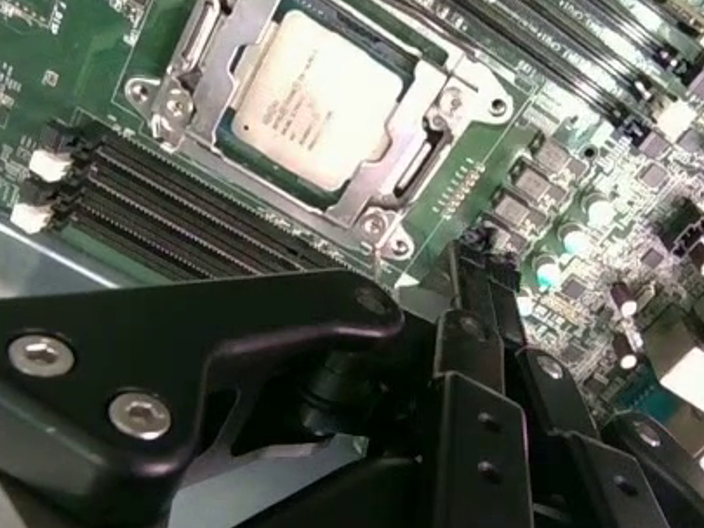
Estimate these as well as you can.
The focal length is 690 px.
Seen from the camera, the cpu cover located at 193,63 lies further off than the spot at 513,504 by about 134 millimetres.
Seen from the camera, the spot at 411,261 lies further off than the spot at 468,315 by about 111 millimetres.
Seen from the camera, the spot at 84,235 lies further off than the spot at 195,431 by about 172 millimetres.
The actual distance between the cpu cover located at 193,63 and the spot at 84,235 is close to 76 millimetres.
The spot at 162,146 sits 228 millimetres from the camera.
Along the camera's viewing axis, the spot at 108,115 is 228 millimetres out.
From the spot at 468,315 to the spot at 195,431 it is 65 millimetres.
